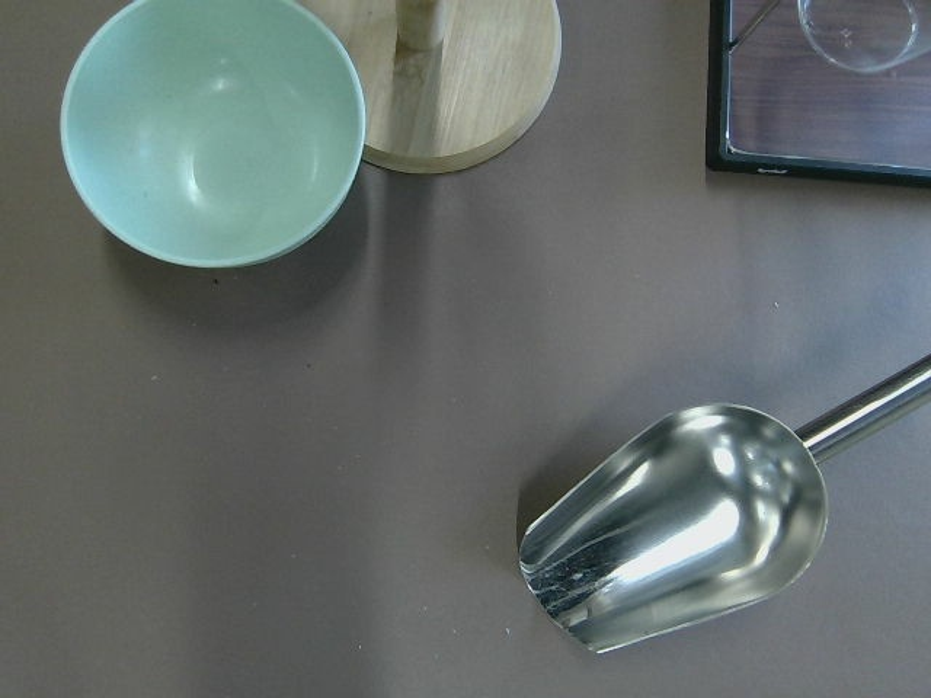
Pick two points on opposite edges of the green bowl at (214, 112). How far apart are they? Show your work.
Real size ≈ 15.5 cm
Opposite edges: (61, 133), (364, 133)
Apparent size = 364 - 61 = 303 px
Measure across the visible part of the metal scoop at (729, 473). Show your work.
Real size ≈ 10.4 cm
Opposite edges: (707, 405), (770, 594)
Apparent size = √((770 - 707)² + (594 - 405)²) = 199 px
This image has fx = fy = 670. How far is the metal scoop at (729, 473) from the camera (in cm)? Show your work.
Depth = focal length × real size / apparent size = 670 × 10.4 / 199 = 35.0 cm
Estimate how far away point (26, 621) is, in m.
0.363
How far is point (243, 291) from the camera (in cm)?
39.0
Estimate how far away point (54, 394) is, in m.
0.378
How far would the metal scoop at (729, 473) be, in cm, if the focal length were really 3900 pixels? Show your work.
Depth = focal length × real size / apparent size = 3900 × 10.4 / 199 = 203.8 cm
